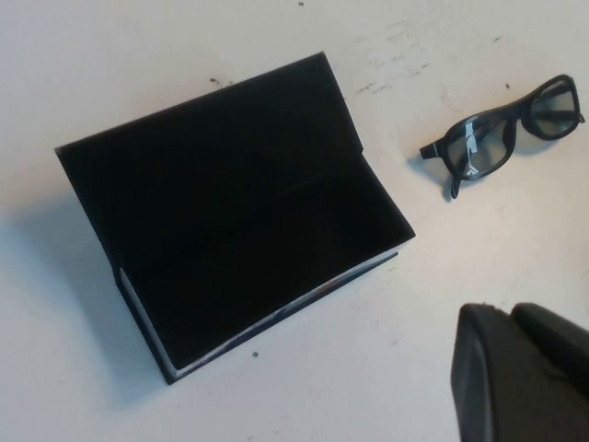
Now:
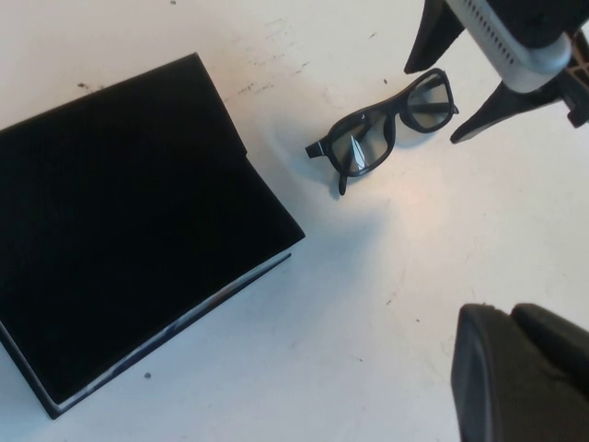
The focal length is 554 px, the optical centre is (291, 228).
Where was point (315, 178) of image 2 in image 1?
[427, 179]
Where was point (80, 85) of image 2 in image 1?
[212, 80]
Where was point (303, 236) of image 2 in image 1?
[413, 235]
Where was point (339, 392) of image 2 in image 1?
[439, 395]
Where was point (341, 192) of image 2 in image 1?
[454, 196]
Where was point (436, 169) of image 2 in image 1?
[557, 179]
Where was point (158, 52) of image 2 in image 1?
[283, 50]
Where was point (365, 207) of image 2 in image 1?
[478, 212]
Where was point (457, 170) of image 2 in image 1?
[580, 181]
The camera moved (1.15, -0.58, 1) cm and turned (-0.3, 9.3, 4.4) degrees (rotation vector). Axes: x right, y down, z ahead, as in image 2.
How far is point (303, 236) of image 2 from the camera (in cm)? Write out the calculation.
Same point in image 1: (413, 235)
Lens distortion: small
With the camera's turn undone = (413, 235) rotated by (0.3, -9.3, -4.4) degrees = (321, 226)
Disparity in x = 321 − 303 = 18 px
Pixels from centre = 321 − 291 = 30 px
Depth = (focal length × move right − pixels from centre × move ahead) / disparity = (554 × 1.15 − 30 × 1) / 18 = (637.1 − 30) / 18 = 607.1 / 18 = 33.7 cm
